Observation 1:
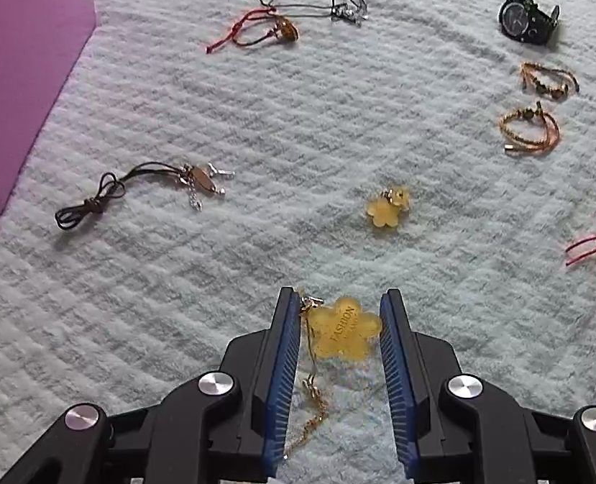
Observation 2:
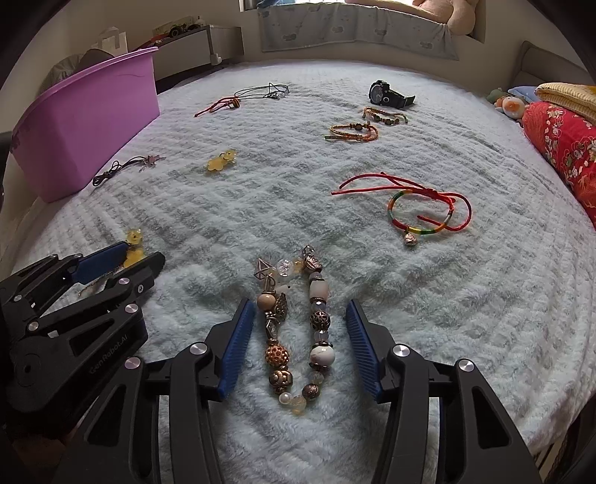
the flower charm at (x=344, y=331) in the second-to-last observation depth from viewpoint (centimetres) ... 11.6
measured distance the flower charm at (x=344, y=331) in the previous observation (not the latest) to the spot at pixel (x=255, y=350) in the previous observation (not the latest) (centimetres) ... 2.8
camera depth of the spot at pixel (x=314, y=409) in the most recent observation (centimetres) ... 8.4
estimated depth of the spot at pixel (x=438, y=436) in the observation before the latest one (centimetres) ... 7.1
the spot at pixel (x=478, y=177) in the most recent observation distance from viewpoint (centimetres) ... 19.4
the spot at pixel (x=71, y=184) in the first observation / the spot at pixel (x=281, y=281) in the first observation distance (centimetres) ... 16.8
